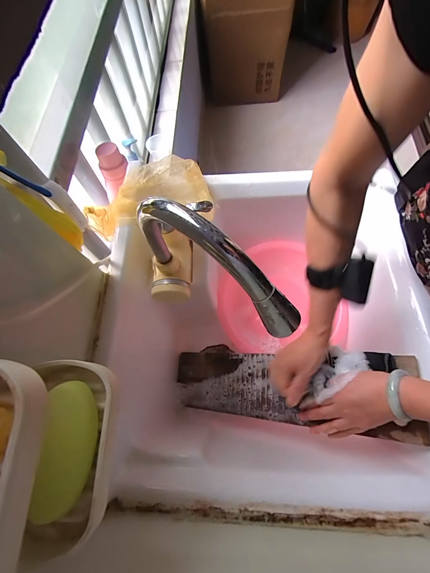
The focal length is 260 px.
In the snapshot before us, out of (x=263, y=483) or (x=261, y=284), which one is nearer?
(x=261, y=284)

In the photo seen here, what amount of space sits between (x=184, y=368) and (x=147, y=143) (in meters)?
0.72

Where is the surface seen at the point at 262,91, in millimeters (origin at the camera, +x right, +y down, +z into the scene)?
(300, -1239, 1657)

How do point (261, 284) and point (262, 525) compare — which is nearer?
point (261, 284)

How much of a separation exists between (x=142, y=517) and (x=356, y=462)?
333mm

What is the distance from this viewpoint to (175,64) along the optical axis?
107.6cm

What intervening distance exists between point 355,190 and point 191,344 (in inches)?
21.26

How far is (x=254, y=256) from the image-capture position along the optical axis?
695 millimetres

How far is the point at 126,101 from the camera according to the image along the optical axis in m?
0.79

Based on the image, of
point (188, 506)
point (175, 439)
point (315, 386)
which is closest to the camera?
point (188, 506)

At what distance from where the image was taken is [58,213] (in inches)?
13.57

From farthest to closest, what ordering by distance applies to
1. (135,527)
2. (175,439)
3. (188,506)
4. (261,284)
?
(175,439) → (188,506) → (135,527) → (261,284)

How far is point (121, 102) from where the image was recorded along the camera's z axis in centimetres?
76.8

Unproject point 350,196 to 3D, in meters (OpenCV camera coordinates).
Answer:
(0.171, -0.113, 0.331)

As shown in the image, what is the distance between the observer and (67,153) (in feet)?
1.74

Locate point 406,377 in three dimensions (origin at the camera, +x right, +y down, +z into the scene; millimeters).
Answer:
(270, 129, 370)

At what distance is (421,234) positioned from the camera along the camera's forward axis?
0.40 m

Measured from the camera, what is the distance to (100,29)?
561mm

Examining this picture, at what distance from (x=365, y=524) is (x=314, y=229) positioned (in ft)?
1.30

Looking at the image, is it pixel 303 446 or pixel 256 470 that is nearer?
pixel 256 470

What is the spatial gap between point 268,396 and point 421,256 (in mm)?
366

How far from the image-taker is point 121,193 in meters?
0.49

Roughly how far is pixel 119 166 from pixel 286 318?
488 millimetres
